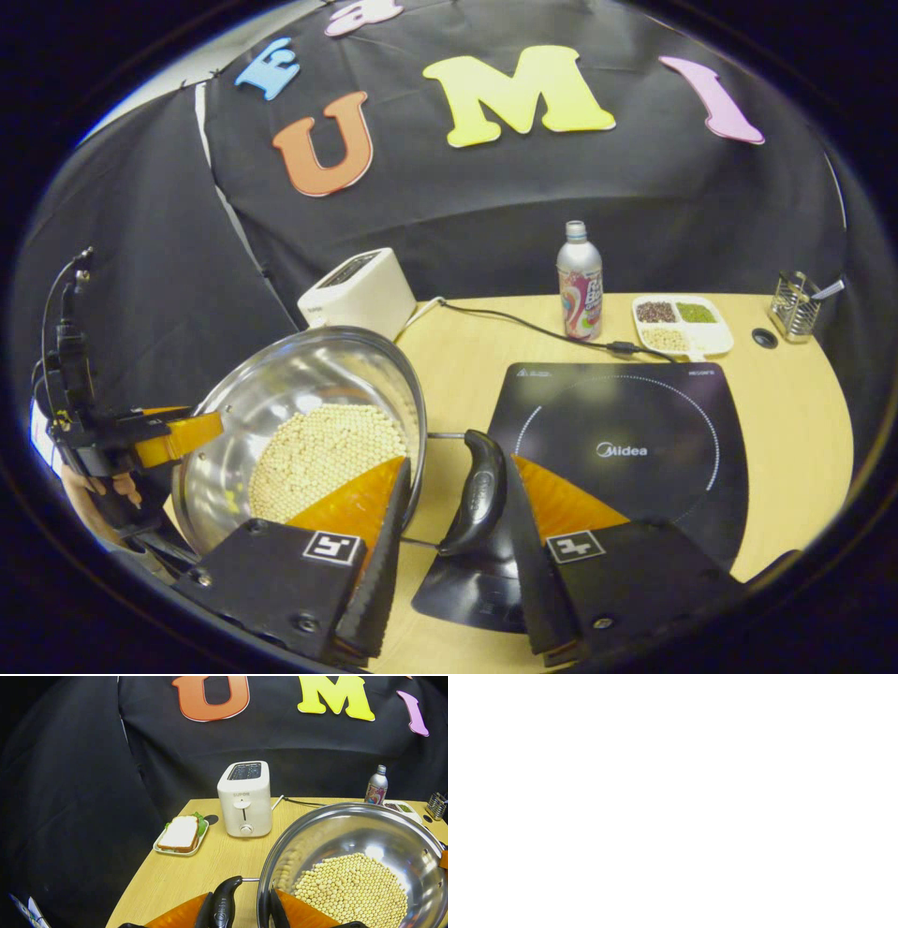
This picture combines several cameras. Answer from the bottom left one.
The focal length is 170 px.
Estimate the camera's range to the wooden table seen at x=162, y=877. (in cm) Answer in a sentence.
I'd say 33.9 centimetres.
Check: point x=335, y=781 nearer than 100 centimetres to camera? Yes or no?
Yes.
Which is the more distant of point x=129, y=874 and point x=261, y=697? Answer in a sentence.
I think point x=129, y=874.
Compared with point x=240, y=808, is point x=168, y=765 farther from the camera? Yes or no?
Yes.
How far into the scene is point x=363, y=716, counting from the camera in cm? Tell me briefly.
Close to 41.6 centimetres.
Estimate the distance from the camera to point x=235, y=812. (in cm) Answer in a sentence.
Its depth is about 37.4 centimetres.
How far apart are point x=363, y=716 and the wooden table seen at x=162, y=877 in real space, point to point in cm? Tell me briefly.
Somewhere around 91.6 centimetres.
